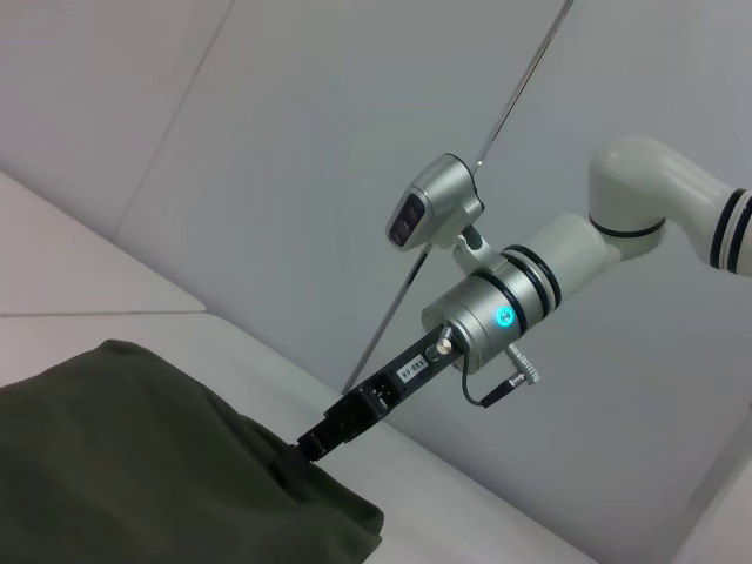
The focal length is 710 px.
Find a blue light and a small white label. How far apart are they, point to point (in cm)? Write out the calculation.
Blue light: at (505, 316), depth ≈ 52.3 cm
Small white label: at (416, 364), depth ≈ 50.3 cm
Gap in the image plane ≈ 7.4 cm
Depth gap = 52.3 - 50.3 = 2.0 cm
Straight-line distance = √(gap in the image plane² + depth gap²) = √(7.4² + 2.0²) = 7.7 cm
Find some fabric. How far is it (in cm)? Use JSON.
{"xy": [129, 464], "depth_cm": 44.1}
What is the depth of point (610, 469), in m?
0.790
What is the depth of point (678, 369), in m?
0.771
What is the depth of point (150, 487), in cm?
43.1
